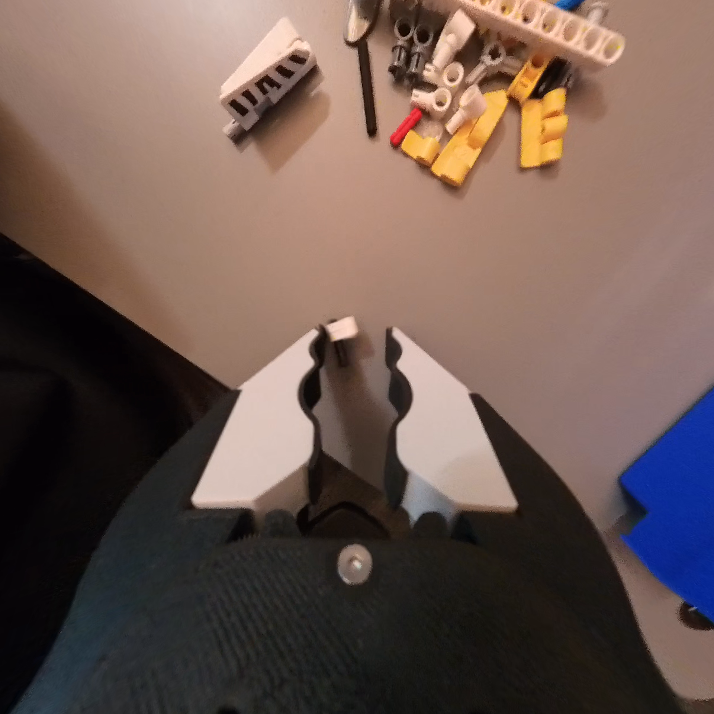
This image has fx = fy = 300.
Operator: Tell me which of pixel (x=468, y=457) and pixel (x=636, y=581) sits nearer to the lens. Use a full sentence.
Robot: In this photo, of pixel (x=468, y=457) and pixel (x=636, y=581), the one closer to the camera is pixel (x=468, y=457).
Operator: What's the distance to pixel (x=706, y=493) from the camera position? Use a full sentence.
Robot: Pixel (x=706, y=493) is at a depth of 13.0 cm.
Operator: Now find how far pixel (x=246, y=513) is from pixel (x=618, y=227). Use a full sentence.
Robot: The real-world distance between pixel (x=618, y=227) and pixel (x=246, y=513) is approximately 18.2 cm.
Operator: Depth check: which is nearer the camera, pixel (x=292, y=407) or pixel (x=632, y=188)? Use a full sentence.
Robot: Comparing pixel (x=292, y=407) with pixel (x=632, y=188), the nearer to the camera is pixel (x=292, y=407).
